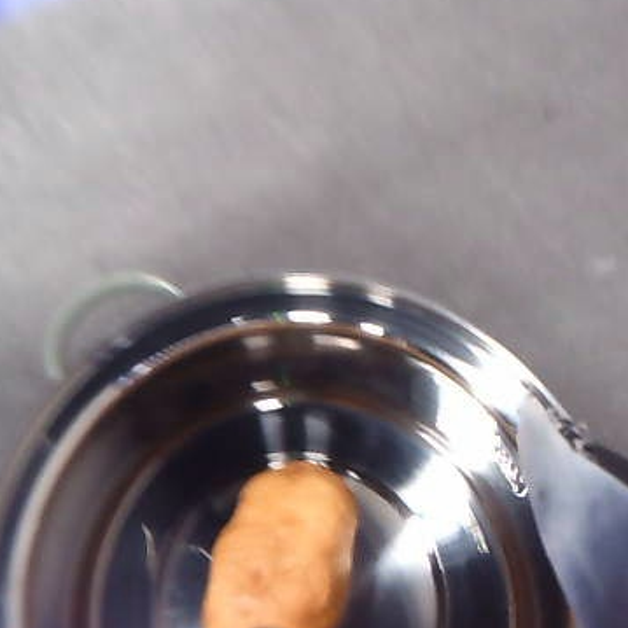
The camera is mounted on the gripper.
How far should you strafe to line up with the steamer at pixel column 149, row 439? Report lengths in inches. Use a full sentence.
Measured sideways from the fingers, the position of the steamer at pixel column 149, row 439 is 1.9 inches left.
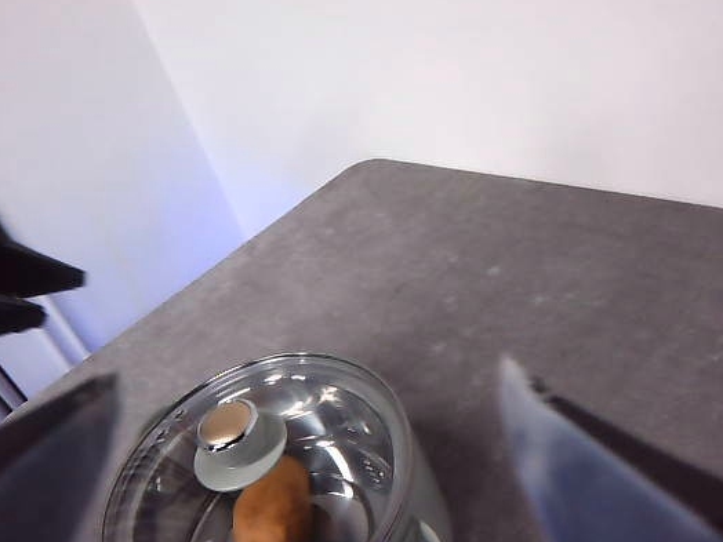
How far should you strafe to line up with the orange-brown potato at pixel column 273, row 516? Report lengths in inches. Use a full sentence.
Measured sideways from the fingers, the position of the orange-brown potato at pixel column 273, row 516 is 1.2 inches left.
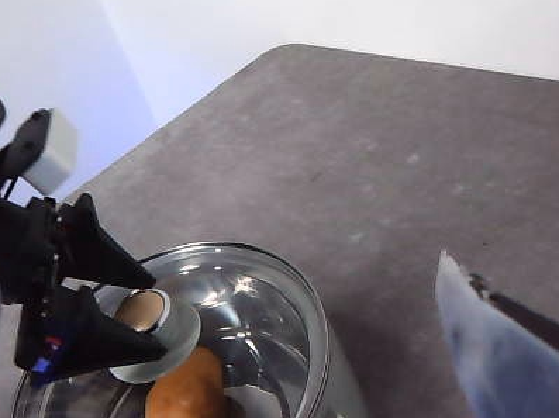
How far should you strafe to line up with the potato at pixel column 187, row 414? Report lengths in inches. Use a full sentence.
Measured sideways from the fingers, the position of the potato at pixel column 187, row 414 is 1.0 inches left.
